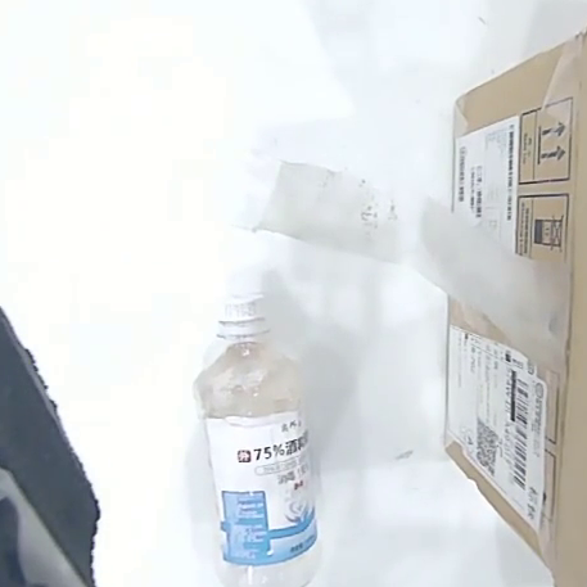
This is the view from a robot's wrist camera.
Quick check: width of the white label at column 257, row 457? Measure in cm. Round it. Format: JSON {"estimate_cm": 6}
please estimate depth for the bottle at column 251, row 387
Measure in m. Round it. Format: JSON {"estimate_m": 0.35}
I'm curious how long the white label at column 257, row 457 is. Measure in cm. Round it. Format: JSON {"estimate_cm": 9}
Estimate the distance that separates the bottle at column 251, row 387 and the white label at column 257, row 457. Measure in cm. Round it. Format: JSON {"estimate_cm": 4}
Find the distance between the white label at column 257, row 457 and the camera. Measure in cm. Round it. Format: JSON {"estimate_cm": 35}
